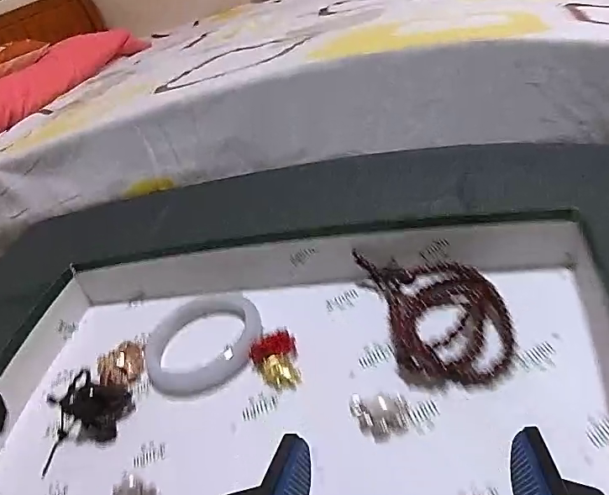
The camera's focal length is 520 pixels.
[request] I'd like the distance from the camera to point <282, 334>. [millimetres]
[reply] around 250 millimeters
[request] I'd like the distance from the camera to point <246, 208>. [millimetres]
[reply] around 449 millimeters
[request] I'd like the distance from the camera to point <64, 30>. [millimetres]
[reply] around 1927 millimeters
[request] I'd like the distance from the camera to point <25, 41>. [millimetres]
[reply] around 1373 millimeters
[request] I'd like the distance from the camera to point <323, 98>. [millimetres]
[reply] around 494 millimeters
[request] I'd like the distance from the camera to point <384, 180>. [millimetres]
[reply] around 421 millimeters
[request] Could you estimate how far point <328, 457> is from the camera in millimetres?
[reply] around 193 millimeters
